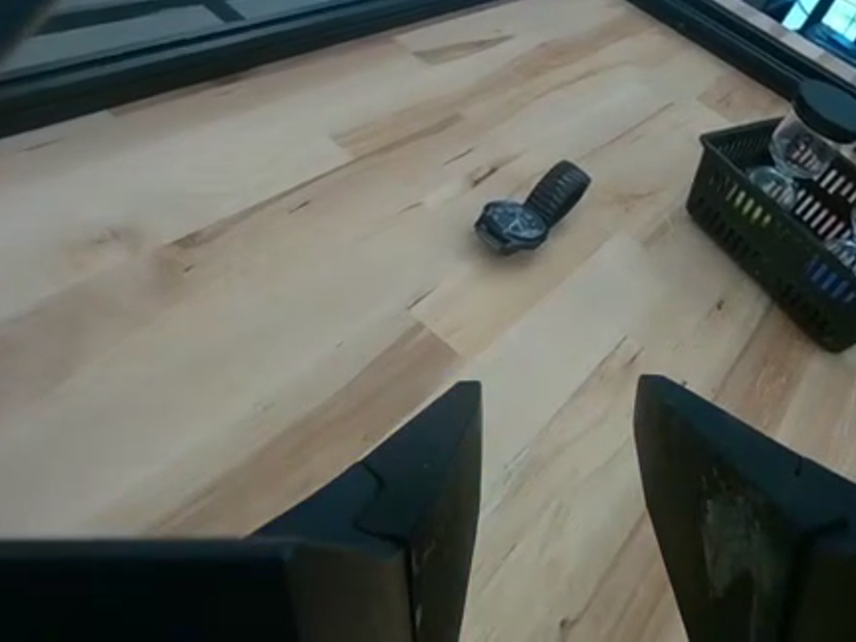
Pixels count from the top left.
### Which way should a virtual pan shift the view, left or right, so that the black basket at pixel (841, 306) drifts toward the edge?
Left.

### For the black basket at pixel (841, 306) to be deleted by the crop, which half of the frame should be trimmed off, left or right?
Right.

